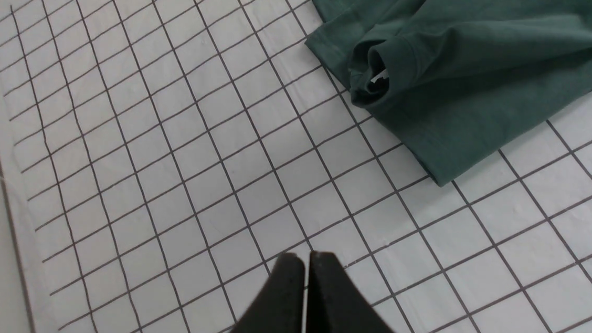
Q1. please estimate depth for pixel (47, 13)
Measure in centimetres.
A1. 63.6 cm

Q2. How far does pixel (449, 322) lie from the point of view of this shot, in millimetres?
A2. 389 mm

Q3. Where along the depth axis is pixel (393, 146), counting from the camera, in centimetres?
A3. 44.6 cm

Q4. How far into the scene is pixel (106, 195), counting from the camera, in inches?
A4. 20.7 in

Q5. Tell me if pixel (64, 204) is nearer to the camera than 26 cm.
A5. No

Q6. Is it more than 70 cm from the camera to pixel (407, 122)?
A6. No

